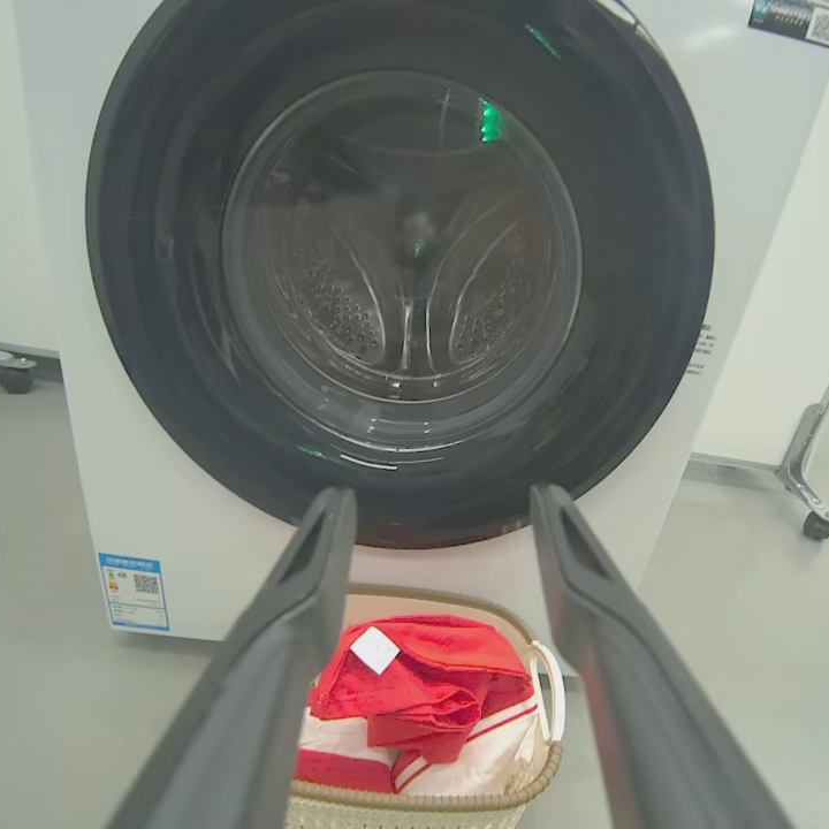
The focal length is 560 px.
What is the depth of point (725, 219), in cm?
45.2
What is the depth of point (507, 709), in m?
0.493
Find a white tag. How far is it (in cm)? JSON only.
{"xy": [372, 646], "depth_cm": 43.6}
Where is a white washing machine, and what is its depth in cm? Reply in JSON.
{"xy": [409, 205], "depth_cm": 49.0}
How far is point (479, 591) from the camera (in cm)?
61.7
